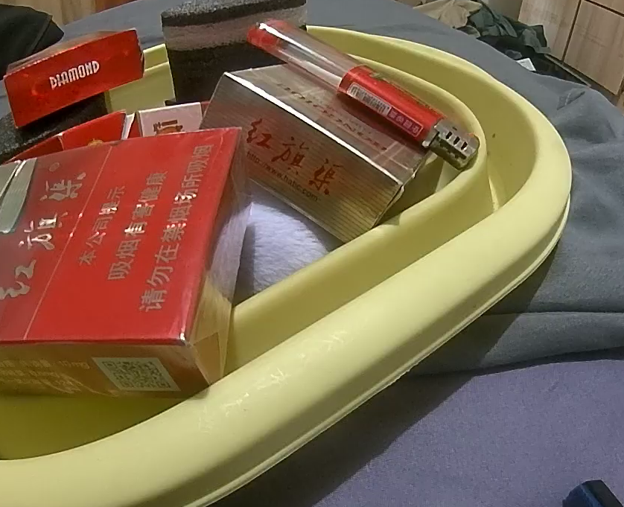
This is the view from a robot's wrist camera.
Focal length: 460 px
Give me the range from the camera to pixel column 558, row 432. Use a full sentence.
Looking through the camera, pixel column 558, row 432 is about 12.9 cm away.
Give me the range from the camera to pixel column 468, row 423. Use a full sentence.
Looking through the camera, pixel column 468, row 423 is about 13.4 cm away.
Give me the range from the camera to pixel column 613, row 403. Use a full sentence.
Looking through the camera, pixel column 613, row 403 is about 13.5 cm away.
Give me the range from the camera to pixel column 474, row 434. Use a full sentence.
Looking through the camera, pixel column 474, row 434 is about 13.1 cm away.
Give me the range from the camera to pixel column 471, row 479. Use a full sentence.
Looking through the camera, pixel column 471, row 479 is about 12.0 cm away.
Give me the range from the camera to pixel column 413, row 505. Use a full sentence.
Looking through the camera, pixel column 413, row 505 is about 11.4 cm away.
